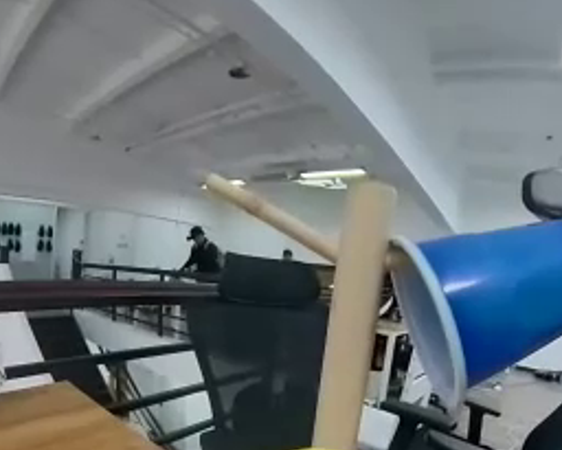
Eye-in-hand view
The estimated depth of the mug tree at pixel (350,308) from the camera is 138 millimeters.
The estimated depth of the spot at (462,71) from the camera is 3248 millimeters.
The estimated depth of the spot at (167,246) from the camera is 6570 millimeters.
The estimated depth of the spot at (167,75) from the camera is 4203 millimeters.
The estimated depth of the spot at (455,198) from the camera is 4590 millimeters.
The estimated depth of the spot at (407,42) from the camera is 2798 millimeters.
